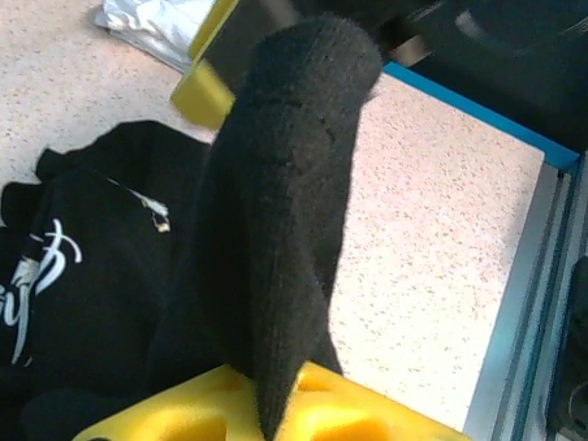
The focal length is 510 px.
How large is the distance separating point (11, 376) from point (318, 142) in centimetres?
25.8

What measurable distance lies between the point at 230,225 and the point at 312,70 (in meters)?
0.023

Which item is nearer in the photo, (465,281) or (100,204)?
(100,204)

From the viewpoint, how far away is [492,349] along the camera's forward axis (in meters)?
0.424

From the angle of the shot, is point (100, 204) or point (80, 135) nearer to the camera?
point (100, 204)

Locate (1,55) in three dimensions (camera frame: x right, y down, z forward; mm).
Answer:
(-314, -177, 516)

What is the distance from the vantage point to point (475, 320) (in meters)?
0.436

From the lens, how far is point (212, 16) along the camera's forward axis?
248mm

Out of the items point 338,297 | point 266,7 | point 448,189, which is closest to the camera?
point 266,7

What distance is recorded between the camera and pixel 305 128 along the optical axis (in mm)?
62

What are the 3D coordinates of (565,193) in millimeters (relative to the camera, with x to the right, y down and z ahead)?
(315, -32, 604)

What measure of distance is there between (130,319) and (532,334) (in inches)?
13.58

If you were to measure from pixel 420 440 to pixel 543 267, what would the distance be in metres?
0.495

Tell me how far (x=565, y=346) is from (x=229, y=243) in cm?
44.5

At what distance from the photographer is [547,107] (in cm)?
65.7

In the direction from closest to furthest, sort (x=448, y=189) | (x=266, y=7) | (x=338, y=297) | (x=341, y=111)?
(x=341, y=111) → (x=266, y=7) → (x=338, y=297) → (x=448, y=189)

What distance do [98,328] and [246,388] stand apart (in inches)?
7.91

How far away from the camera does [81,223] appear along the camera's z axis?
271 mm

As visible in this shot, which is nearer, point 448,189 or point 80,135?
point 80,135

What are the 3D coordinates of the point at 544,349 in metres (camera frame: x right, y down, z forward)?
(0.208, 0.107, 0.437)

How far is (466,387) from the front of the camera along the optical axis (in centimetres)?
39.2

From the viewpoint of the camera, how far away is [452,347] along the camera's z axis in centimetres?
41.2

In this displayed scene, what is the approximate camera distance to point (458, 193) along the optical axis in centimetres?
54.5
